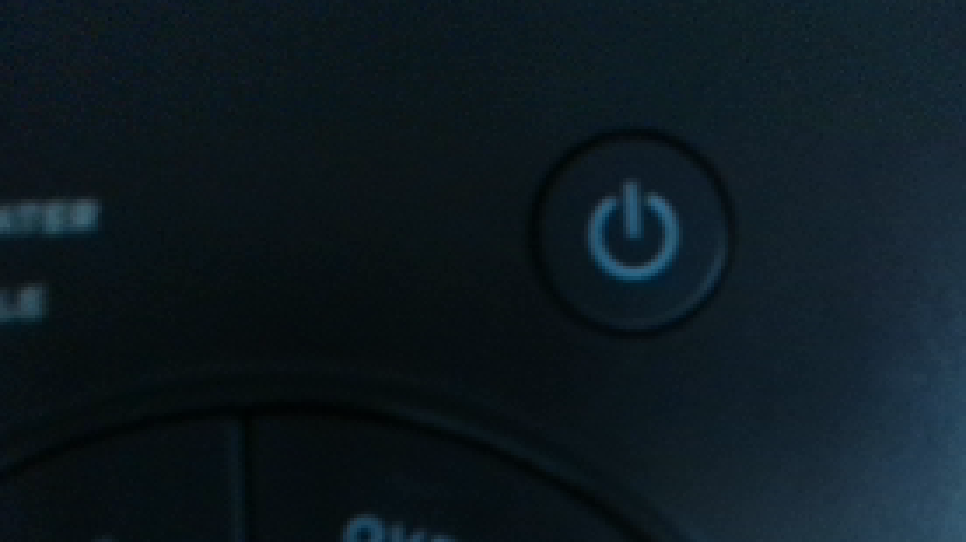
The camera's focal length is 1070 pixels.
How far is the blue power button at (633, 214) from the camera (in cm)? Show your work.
Actual span: about 1.2 cm
Edges: (633, 138), (633, 330)
Span in the image = 330 - 138 = 192 px
Depth = focal length * actual span / span in the image = 1070 * 1.2 / 192 = 6.7 cm
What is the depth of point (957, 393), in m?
0.07
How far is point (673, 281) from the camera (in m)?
0.07
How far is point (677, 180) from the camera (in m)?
0.07
